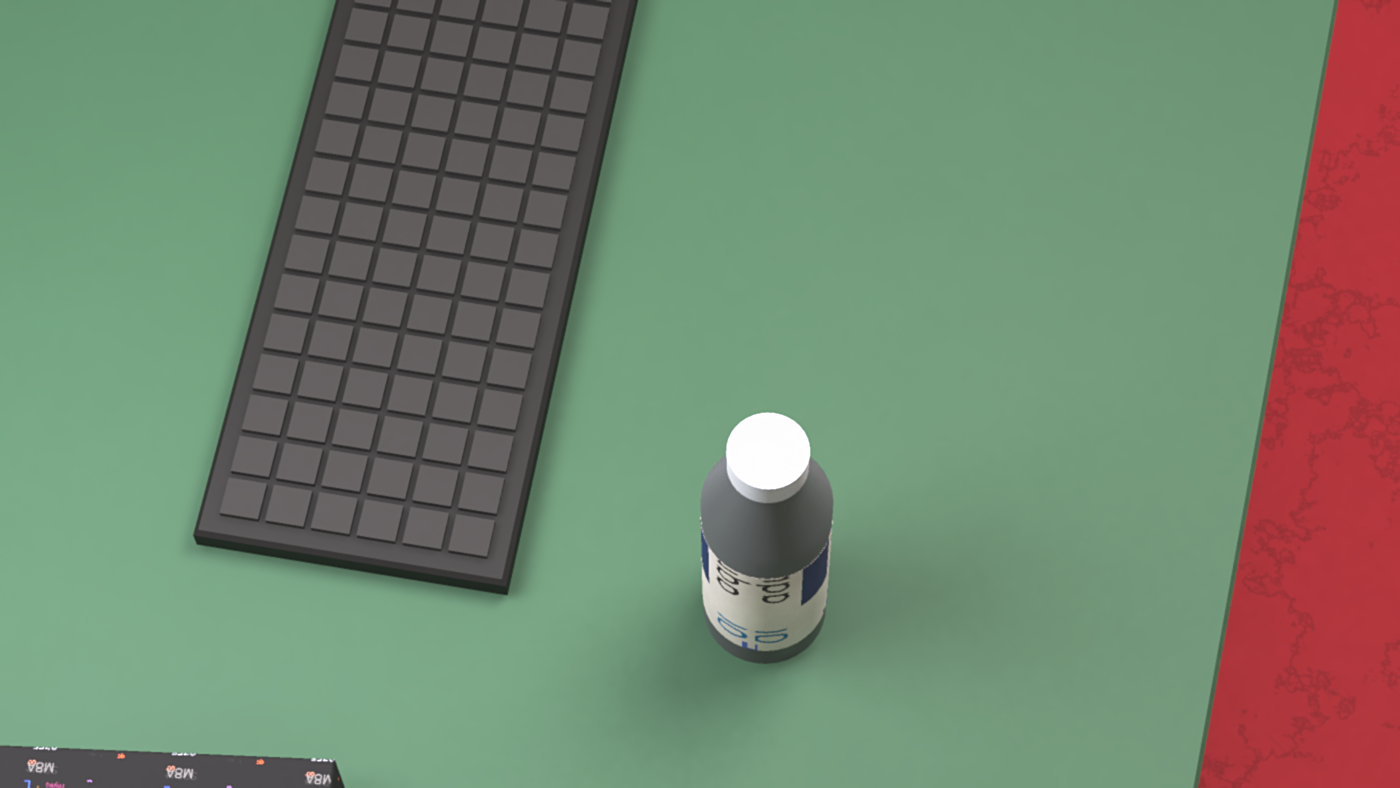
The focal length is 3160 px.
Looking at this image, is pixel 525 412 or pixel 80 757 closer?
pixel 80 757

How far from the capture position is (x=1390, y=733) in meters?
2.225

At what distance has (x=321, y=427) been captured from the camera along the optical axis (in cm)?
129.9

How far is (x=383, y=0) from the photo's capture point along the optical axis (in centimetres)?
138.6

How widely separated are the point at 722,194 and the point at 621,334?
0.080 metres

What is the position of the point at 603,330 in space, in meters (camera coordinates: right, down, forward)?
(-0.041, -0.027, 1.335)

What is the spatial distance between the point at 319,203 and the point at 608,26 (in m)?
0.151

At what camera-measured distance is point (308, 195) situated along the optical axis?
4.424 ft

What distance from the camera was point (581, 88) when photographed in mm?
1366

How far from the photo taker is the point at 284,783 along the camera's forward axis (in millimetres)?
1204

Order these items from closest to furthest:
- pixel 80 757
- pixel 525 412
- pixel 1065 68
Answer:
pixel 80 757 → pixel 525 412 → pixel 1065 68

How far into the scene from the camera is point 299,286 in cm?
132.6

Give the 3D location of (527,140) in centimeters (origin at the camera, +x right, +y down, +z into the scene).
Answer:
(-7.4, -10.9, 135.5)

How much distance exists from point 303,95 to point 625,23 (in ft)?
0.475

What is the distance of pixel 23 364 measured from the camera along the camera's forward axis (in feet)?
4.367

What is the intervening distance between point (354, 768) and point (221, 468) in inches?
5.44

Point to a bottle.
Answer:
(766, 542)

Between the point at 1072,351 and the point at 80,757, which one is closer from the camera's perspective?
the point at 80,757
